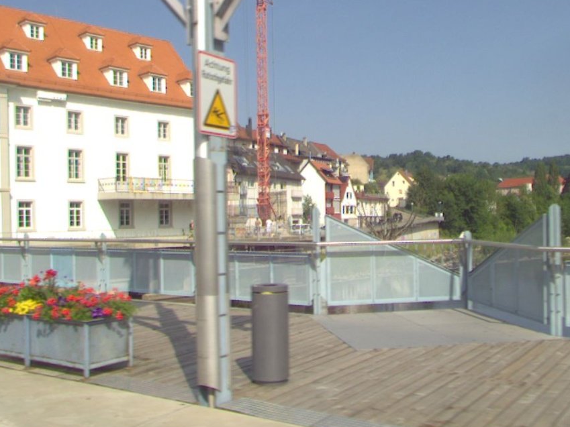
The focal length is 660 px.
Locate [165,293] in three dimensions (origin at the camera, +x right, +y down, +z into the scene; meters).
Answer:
(-1.98, 1.28, 11.04)

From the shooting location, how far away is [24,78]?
4595cm

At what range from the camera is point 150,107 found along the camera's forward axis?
52.5 metres

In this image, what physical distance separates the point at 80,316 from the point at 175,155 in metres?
49.1

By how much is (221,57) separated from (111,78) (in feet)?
161

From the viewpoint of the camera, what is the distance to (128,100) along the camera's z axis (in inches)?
1991

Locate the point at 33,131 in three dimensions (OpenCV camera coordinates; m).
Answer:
(-17.28, -5.47, 46.08)

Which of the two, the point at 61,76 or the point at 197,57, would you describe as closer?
the point at 197,57

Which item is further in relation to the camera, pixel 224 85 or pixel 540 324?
pixel 540 324

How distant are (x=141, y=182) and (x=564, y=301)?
151 feet

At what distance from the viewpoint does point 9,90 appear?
44.9m

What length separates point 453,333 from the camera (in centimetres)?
775

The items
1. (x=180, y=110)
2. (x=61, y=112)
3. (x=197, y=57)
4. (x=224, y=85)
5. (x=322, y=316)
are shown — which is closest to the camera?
(x=197, y=57)

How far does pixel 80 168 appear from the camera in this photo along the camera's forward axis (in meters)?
48.8

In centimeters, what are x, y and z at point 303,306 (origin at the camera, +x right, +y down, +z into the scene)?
(27, 128, 945)

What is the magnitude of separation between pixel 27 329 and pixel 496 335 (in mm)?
5065

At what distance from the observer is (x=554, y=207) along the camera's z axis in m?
7.44

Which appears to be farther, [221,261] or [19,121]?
[221,261]

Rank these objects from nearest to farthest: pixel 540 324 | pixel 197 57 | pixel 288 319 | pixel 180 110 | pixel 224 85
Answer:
pixel 197 57 → pixel 224 85 → pixel 288 319 → pixel 540 324 → pixel 180 110

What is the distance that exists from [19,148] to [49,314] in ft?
140

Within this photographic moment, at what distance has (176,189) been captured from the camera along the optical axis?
54.1 m

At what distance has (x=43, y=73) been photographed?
157ft

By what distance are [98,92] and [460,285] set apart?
4400 cm
